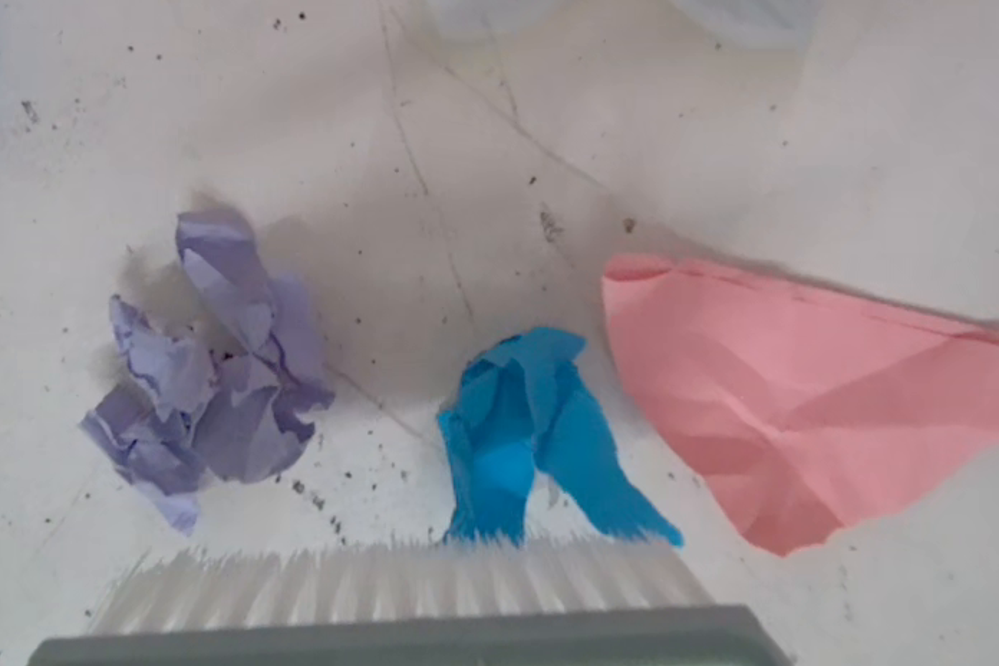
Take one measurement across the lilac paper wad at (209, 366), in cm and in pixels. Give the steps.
Physical span: about 5.7 cm
Endpoints: (113, 463), (296, 280)
Apparent span = sqrt((296 - 113)^2 + (463 - 280)^2) = 259 px
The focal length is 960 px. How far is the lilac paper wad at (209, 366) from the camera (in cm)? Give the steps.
Distance = focal length * physical span / apparent span = 960 * 5.7 / 259 = 21.1 cm
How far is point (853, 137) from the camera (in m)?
0.206
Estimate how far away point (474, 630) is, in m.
0.113
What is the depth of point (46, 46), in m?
0.228
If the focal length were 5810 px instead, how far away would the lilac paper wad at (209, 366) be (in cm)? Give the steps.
Distance = focal length * physical span / apparent span = 5810 * 5.7 / 259 = 127.9 cm
